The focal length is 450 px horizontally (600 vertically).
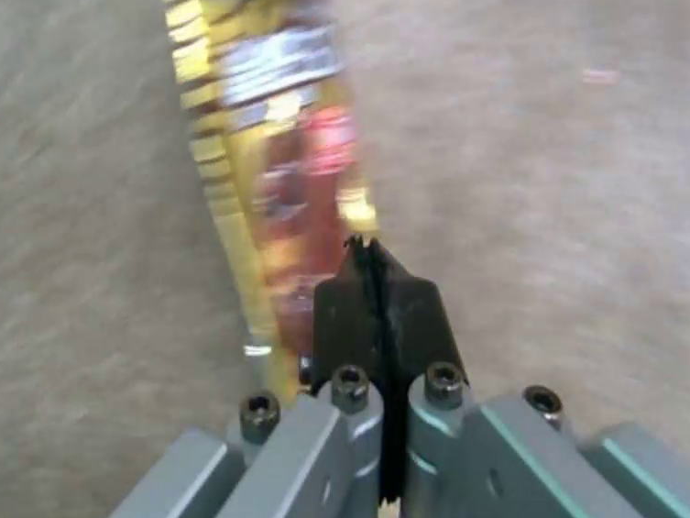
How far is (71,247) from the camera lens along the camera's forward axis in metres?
0.157

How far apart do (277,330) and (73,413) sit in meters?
0.073

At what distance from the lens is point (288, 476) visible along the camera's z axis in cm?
6.9

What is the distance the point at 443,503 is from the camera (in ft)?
0.311

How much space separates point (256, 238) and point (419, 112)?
114 millimetres

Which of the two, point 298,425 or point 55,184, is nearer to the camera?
point 298,425

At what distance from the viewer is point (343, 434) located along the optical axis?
84 mm

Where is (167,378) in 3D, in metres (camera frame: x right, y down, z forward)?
(-0.067, 0.033, 0.163)

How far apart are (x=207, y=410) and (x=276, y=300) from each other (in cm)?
4.1

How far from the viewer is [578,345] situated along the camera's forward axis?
0.249 meters

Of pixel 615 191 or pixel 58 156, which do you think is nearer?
pixel 58 156

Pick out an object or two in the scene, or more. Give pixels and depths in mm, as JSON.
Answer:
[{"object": "flat dark-and-gold wrapper", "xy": [280, 151], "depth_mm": 168}]

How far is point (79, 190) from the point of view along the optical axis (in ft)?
0.530

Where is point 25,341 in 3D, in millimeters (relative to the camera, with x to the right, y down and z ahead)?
(-108, 21, 145)

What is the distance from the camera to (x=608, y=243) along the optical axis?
27.6cm

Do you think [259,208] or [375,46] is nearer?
[259,208]

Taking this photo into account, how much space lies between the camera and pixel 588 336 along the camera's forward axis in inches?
9.97

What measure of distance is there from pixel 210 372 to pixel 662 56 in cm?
36.2
